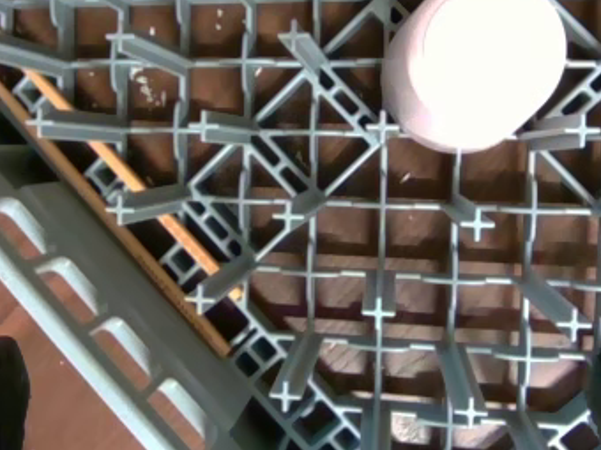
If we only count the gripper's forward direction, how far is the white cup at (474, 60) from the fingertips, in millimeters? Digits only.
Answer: 135
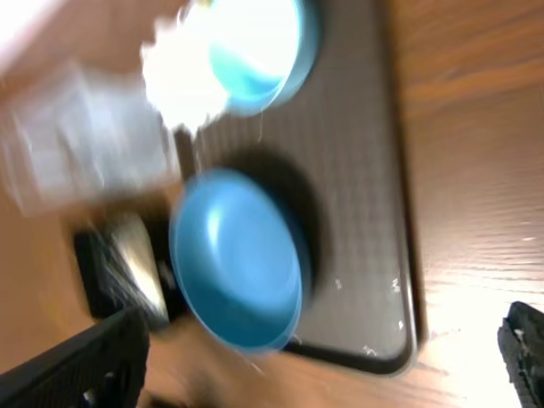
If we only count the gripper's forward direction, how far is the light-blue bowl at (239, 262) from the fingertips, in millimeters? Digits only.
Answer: 314
